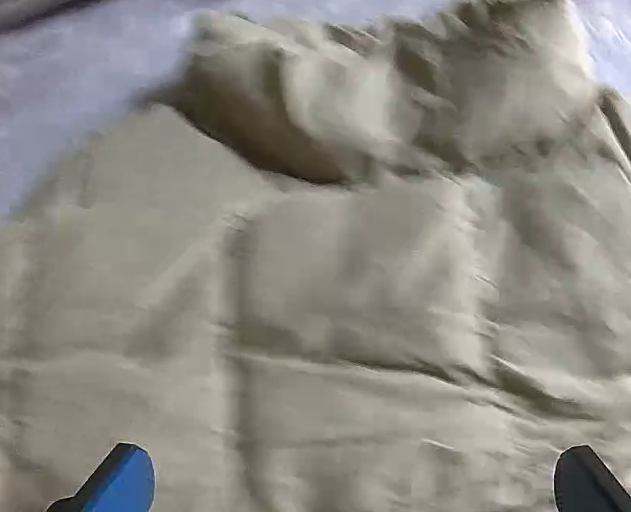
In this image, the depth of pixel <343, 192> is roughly 21.7 cm.
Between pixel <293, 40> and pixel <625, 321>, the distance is 23.4 cm.
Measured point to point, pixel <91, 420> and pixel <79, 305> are 4.9 cm apart.
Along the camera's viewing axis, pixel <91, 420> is 16.2 cm out.
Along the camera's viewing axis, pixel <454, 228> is 19.7 cm out.
